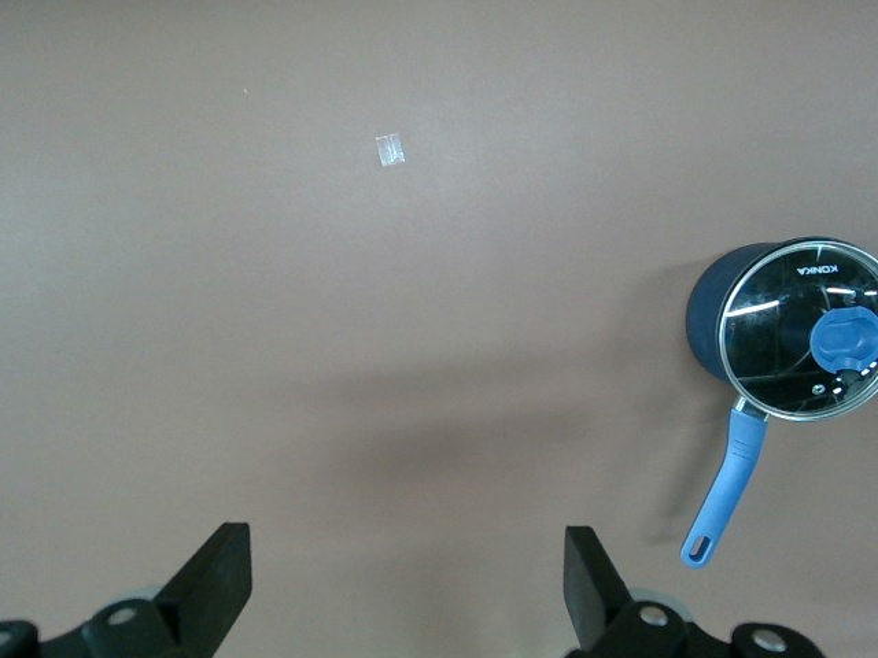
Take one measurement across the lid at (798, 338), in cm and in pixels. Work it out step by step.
True size ≈ 16.9 cm
Edge pixels: (798, 240), (798, 418)
Size in pixels = 418 − 240 = 178 px
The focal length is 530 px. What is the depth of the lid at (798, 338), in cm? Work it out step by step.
Depth = focal length × true size ÷ size in pixels = 530 × 16.9 ÷ 178 = 50.3 cm
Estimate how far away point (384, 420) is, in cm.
60.2
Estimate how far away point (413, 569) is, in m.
0.633
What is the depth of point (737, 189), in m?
0.555
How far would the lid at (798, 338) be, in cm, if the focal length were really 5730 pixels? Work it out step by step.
Depth = focal length × true size ÷ size in pixels = 5730 × 16.9 ÷ 178 = 544.0 cm
